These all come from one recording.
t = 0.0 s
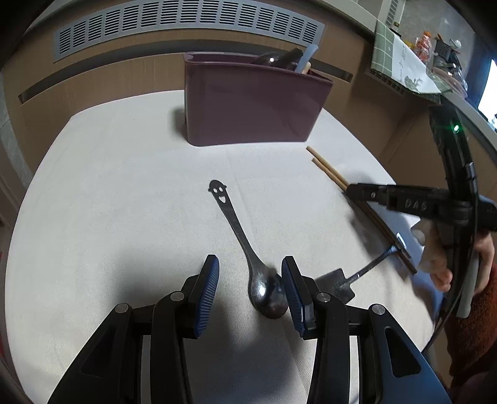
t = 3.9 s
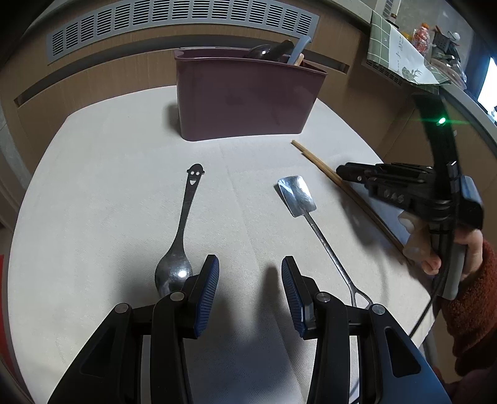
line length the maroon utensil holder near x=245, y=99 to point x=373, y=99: 59.7cm
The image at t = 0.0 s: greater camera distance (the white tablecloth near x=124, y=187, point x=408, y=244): Point x=408, y=244
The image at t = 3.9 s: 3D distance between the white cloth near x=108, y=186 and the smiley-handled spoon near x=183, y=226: 10.0cm
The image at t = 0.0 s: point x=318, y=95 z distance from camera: 20.1cm
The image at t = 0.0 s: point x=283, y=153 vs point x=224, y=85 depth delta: 7.8cm
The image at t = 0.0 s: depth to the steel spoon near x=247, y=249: 14.9cm
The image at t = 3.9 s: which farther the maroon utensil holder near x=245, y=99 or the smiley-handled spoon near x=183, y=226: The maroon utensil holder
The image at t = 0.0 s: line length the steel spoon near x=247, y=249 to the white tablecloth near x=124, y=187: 13.6cm
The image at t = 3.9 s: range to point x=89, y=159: 17.3cm
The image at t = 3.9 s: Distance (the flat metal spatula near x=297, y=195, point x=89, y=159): 25.7cm
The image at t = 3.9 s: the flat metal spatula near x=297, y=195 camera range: 18.4cm
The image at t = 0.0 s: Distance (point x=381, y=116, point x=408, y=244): 60.4cm
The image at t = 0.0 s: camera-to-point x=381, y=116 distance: 53.7cm
